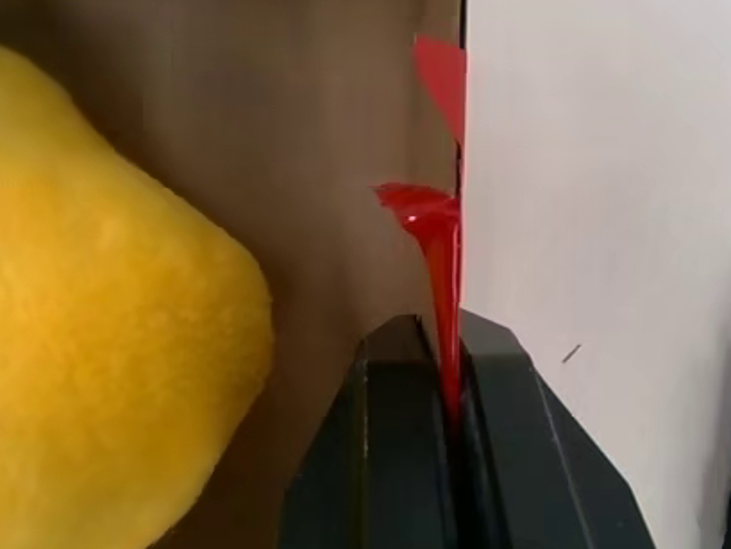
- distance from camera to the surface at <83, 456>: 9 cm
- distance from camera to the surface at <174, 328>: 10 cm
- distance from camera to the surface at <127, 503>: 10 cm
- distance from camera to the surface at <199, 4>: 15 cm
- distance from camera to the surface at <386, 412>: 7 cm
